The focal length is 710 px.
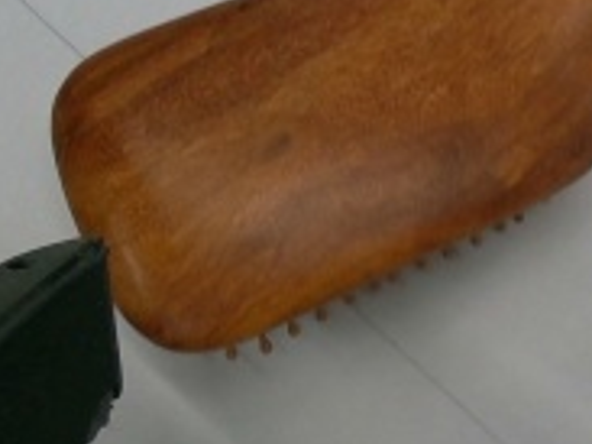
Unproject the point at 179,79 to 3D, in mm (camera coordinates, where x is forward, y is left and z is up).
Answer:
(167, 26, 33)

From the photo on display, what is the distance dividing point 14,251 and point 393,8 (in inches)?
5.29

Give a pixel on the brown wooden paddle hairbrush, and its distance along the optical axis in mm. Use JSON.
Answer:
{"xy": [357, 144], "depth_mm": 158}

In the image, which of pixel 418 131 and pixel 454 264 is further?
pixel 454 264

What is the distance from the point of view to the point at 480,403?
7.02 inches

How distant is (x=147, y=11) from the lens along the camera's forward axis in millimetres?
243

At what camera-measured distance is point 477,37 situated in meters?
0.165

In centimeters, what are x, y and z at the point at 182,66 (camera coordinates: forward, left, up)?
(16.9, 2.6, 3.6)

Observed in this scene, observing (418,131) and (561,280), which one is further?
(561,280)

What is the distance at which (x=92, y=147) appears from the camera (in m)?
0.163

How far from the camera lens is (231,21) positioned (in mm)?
176

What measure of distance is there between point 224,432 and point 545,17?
13.6cm

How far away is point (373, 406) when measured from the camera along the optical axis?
7.28 inches

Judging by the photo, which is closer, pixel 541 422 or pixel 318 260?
pixel 318 260

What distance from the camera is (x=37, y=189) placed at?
0.229 metres

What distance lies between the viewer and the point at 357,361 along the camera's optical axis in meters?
0.190

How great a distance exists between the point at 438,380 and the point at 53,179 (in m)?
0.133

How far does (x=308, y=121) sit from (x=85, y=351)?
0.087m
